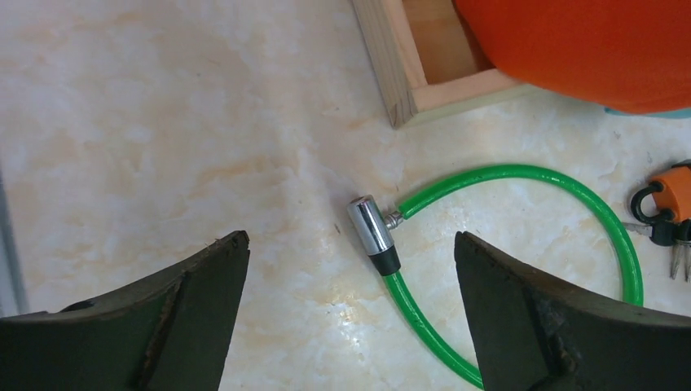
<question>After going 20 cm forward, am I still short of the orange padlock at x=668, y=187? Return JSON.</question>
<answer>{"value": false}</answer>
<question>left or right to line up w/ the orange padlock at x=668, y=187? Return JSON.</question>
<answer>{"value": "right"}</answer>
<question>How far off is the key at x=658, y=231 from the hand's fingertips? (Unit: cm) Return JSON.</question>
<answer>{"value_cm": 31.0}</answer>
